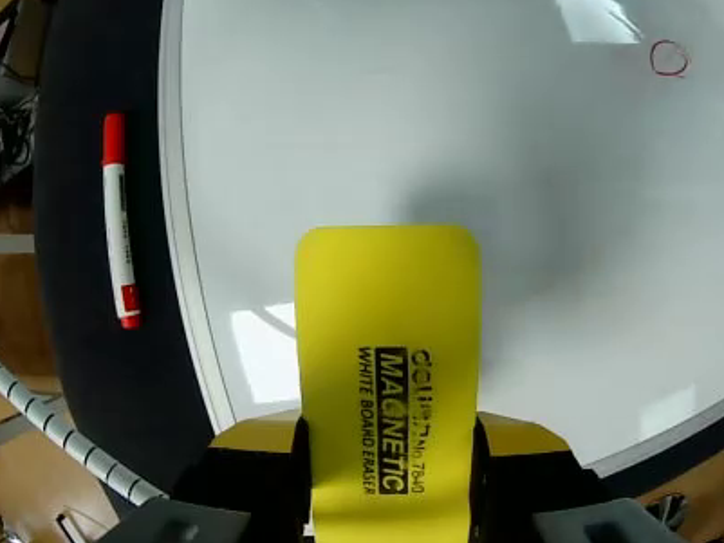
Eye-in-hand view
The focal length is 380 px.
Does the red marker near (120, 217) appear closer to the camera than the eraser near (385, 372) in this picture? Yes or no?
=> No
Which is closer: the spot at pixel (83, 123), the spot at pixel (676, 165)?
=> I'd say the spot at pixel (676, 165).
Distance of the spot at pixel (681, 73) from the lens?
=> 165mm.
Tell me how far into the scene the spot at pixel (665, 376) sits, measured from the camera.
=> I'd say 183mm.
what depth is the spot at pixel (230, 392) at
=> Maybe 210mm.
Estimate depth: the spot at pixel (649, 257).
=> The camera is 180mm from the spot at pixel (649, 257).
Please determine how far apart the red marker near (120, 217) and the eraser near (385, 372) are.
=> Around 207mm.
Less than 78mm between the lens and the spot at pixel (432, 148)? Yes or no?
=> No
